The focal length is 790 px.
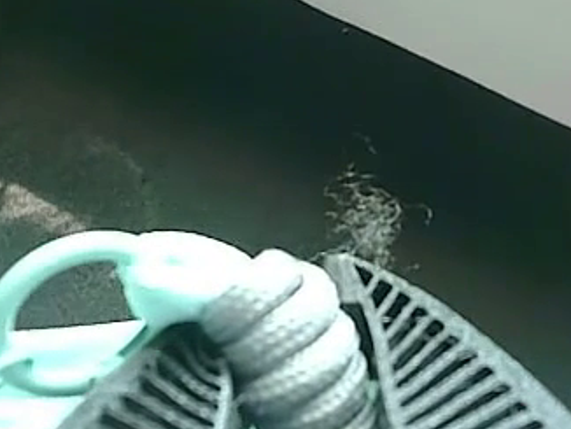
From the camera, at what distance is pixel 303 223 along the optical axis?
1.250 feet

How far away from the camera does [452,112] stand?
0.413m

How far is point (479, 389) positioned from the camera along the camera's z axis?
3.78 inches

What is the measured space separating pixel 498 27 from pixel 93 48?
20.7cm

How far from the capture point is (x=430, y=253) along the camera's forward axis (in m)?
0.377

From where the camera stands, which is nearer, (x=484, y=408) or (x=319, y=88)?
(x=484, y=408)

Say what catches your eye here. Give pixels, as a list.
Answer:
- grey cord (303,398)

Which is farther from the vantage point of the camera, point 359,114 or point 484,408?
point 359,114

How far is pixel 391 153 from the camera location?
40.0 centimetres

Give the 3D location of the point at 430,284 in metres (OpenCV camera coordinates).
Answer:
(0.068, 0.033, 0.369)

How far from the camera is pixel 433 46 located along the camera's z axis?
0.394m

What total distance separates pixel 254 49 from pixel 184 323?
0.334 metres

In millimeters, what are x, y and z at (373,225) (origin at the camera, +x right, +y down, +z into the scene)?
(43, 5, 382)

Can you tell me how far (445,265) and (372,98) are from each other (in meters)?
0.100

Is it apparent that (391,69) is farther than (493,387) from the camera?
Yes

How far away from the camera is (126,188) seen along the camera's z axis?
38.5 cm

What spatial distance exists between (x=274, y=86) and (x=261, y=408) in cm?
32.6

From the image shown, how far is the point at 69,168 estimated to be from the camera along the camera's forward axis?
1.275 ft
